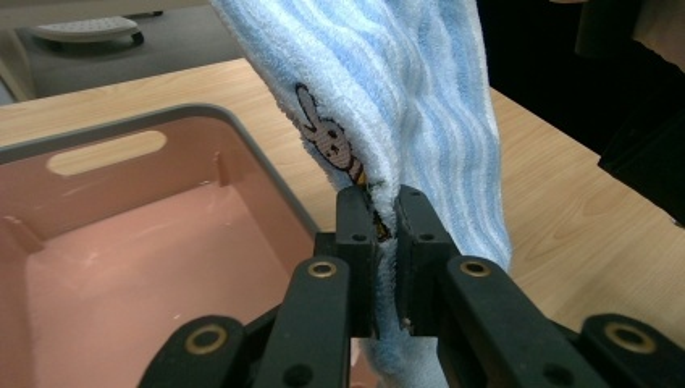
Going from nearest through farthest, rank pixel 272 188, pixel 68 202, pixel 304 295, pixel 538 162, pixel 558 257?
pixel 304 295 → pixel 272 188 → pixel 68 202 → pixel 558 257 → pixel 538 162

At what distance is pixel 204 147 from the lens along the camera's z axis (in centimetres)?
32.1

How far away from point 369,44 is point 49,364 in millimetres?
285

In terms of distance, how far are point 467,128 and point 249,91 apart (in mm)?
375

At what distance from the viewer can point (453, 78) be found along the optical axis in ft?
0.55

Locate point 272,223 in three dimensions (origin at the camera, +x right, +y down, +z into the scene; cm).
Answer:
(-5.5, 2.5, 28.1)

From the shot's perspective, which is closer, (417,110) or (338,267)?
(338,267)

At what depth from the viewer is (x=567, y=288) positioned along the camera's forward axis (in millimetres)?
311

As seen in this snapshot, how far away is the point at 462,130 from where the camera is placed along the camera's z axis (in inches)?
6.40

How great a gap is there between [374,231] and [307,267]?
0.02 m

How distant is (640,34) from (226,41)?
189.2 cm

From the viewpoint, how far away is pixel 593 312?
0.30 meters

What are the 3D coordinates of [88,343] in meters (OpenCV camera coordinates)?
(-0.176, 0.105, 0.242)

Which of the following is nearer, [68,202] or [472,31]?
[472,31]

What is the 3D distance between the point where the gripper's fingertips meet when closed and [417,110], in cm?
5.9

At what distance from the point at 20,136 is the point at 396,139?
453 millimetres

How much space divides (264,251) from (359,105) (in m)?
0.23

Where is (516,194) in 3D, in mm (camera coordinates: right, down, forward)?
(194, 2, 386)

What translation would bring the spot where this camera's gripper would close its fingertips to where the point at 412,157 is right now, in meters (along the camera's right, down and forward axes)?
(0.018, -0.021, 0.028)

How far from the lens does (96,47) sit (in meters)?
1.61

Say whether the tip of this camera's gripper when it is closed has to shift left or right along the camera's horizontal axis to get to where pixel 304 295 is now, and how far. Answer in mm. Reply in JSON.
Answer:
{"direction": "left", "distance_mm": 17}

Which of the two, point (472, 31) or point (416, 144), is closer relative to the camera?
point (416, 144)

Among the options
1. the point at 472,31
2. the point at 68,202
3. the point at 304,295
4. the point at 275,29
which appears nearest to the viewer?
the point at 304,295

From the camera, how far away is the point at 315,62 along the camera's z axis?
0.10 meters

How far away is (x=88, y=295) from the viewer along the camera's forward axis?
26.4 cm

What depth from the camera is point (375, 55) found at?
4.35 inches

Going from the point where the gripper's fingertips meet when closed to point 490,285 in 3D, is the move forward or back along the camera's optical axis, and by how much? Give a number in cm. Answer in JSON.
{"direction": "back", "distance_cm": 4.6}
